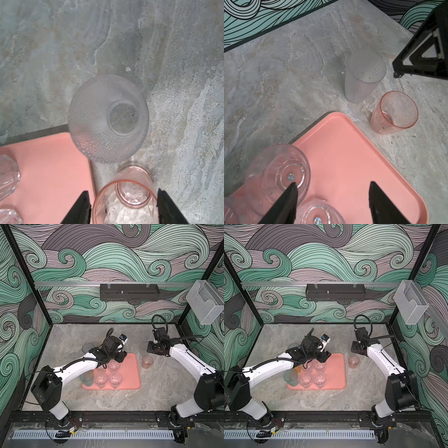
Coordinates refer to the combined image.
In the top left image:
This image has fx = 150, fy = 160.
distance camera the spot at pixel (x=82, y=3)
26.8 centimeters.
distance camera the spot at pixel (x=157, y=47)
23.6 centimeters.
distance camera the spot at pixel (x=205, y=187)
20.9 centimeters.
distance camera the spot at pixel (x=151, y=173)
22.6 centimeters.
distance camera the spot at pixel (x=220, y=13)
21.9 centimeters.
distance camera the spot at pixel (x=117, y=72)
24.8 centimeters.
